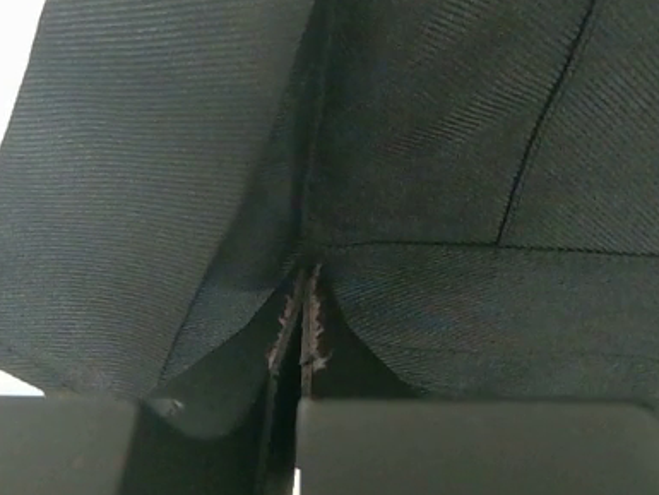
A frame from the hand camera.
Tell me how far into the scene point [7, 17] sits, measured from the camera. Reply in plain English.
The distance from the camera to point [7, 17] comes out to 4.4 in.

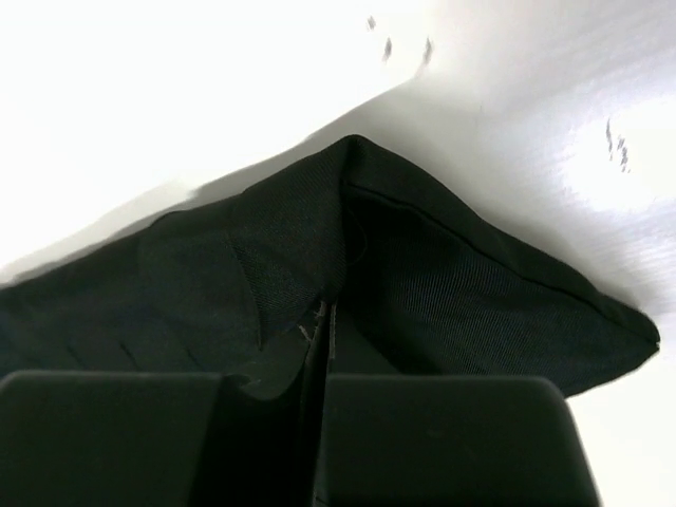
Tell me how far into the scene point [361, 363] sits, measured from the camera. Reply in plain English.
The distance from the camera to point [361, 363] comes out to 3.4 in.

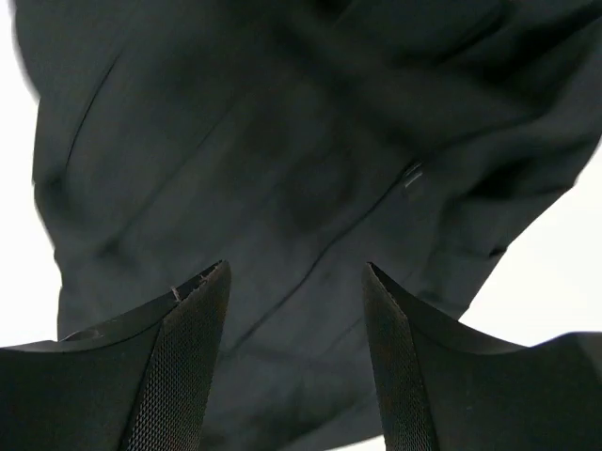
Tell me how far into the scene point [85, 347] sits, measured from the camera. Reply in plain English.
The distance from the camera to point [85, 347] comes out to 2.6 in.

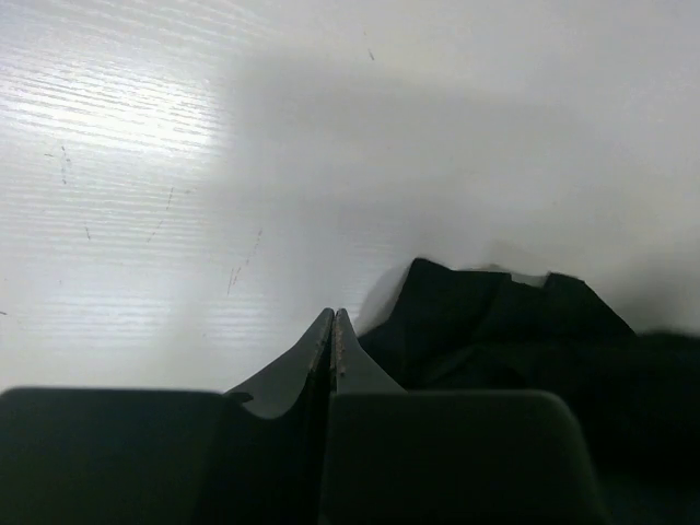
Tell me how far into the scene point [95, 107] sits, measured from the camera. Reply in plain English.
The distance from the camera to point [95, 107] comes out to 8.5 in.

